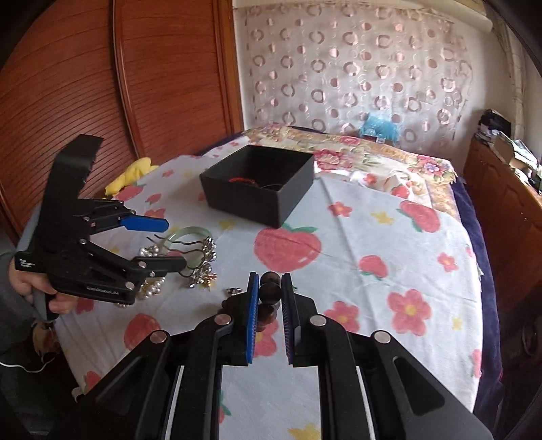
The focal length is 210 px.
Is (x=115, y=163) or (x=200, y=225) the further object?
(x=115, y=163)

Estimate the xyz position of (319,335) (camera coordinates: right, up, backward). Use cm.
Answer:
(1.9, -4.2, -7.2)

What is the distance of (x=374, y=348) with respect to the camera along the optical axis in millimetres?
61

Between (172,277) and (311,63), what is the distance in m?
2.143

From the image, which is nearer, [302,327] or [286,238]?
[302,327]

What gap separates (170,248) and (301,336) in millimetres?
232

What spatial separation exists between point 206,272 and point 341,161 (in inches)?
40.51

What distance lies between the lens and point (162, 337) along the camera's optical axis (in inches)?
2.48

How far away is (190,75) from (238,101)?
4.276 ft

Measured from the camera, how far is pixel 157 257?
6.57 inches

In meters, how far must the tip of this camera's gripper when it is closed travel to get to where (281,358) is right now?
0.076

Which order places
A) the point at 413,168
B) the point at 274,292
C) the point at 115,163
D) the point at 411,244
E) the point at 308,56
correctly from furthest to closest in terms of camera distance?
the point at 308,56, the point at 413,168, the point at 115,163, the point at 411,244, the point at 274,292

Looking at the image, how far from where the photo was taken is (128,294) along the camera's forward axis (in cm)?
12.7

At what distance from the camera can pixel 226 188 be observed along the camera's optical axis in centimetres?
26.7

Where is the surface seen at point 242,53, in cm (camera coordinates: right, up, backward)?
(-29.5, 190.6, -165.8)

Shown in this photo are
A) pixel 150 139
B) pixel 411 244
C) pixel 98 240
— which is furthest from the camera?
pixel 150 139

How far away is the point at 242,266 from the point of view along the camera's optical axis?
0.748ft

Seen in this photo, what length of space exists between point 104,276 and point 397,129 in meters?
2.182

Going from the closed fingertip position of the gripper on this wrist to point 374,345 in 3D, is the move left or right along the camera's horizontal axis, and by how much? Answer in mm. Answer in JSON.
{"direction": "right", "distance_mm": 38}

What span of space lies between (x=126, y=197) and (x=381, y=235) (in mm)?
489

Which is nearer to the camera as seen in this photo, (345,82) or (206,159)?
(206,159)

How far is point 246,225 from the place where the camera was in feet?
0.911

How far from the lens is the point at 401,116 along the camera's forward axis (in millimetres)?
1452

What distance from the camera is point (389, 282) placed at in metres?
0.194

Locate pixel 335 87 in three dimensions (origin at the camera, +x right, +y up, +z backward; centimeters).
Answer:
(62.4, 134.0, -157.3)

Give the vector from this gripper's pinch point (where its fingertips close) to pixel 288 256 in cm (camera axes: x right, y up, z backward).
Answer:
(2.0, 0.5, -10.5)

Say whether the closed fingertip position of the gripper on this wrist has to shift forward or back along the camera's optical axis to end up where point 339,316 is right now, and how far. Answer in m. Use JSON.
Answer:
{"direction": "forward", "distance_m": 0.045}
